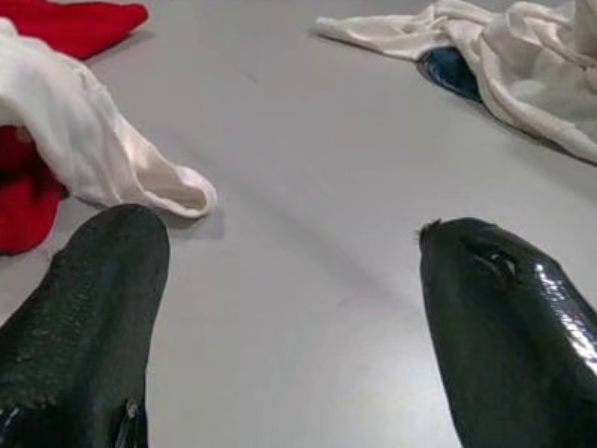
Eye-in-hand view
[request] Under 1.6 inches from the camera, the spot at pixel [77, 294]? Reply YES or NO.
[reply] NO
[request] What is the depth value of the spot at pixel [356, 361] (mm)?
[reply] 256 millimeters
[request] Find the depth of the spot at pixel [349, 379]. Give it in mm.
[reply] 247 millimeters
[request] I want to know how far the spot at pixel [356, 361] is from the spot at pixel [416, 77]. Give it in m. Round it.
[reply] 0.39 meters
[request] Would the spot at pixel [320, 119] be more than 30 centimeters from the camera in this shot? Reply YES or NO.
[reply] YES
